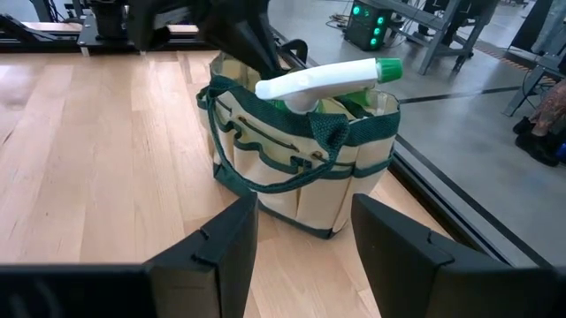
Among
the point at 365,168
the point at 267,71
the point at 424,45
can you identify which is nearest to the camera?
the point at 365,168

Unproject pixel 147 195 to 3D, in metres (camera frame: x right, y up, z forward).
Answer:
(-0.156, -0.042, 0.329)

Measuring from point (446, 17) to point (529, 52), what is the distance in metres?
1.579

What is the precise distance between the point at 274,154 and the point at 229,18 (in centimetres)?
12.2

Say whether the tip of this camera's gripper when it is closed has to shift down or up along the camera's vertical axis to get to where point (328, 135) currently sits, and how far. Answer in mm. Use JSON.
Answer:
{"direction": "up", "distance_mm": 36}

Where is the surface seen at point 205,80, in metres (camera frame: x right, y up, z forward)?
(-0.153, 0.155, 0.565)

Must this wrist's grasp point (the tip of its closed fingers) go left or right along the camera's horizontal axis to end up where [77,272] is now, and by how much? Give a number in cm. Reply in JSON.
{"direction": "left", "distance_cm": 3.6}

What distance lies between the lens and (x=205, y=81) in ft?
1.842

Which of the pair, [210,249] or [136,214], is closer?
[210,249]

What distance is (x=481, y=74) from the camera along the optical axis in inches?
127.47

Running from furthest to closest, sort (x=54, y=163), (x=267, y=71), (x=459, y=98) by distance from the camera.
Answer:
1. (x=459, y=98)
2. (x=54, y=163)
3. (x=267, y=71)

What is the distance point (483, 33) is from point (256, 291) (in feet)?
15.597

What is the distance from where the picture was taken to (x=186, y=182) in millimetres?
353

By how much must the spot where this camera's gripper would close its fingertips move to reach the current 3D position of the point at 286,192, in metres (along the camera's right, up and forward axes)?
(-0.007, -0.012, 0.156)

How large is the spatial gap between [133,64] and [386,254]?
2.092 feet

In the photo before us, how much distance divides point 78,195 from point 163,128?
150mm

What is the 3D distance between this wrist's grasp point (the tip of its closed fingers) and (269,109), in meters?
0.129

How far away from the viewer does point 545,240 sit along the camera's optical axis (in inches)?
58.37

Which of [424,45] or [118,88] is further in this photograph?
[424,45]

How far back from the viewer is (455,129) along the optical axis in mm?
2239

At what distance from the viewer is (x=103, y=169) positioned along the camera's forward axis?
0.351 m

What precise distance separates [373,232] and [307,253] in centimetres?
22.6

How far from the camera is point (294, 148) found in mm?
230

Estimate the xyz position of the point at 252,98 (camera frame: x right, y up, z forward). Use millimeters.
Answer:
(-24, 48, 228)

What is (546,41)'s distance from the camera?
2848mm

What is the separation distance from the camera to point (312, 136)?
213 mm
